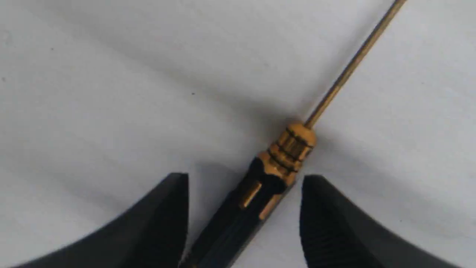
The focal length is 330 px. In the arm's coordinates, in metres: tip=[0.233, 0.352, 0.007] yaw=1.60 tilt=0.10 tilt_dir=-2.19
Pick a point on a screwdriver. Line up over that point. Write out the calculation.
Screwdriver: at (286, 152)
Spot straight below the gripper: (245, 191)
Error right in the image ≈ 0.014 m
Error up in the image ≈ 0.016 m
Image right, in the arm's axes = (cos(yaw), sin(yaw)) = (cos(1.60), sin(1.60)) = (-0.029, 1.000)
Image up, in the arm's axes = (-sin(yaw), cos(yaw)) = (-1.000, -0.029)
Move = error right × image right + error up × image up = 0.014 × (-0.029, 1.000) + 0.016 × (-1.000, -0.029) = (-0.016, 0.014) m
Target = tip + move = (0.233, 0.352) + (-0.016, 0.014) = (0.217, 0.366) m
Length of the move = √((-0.016)² + 0.014²) = 0.021 m
Lined up before moving (within 0.02 m)? 0.021 ≥ 0.02, so no
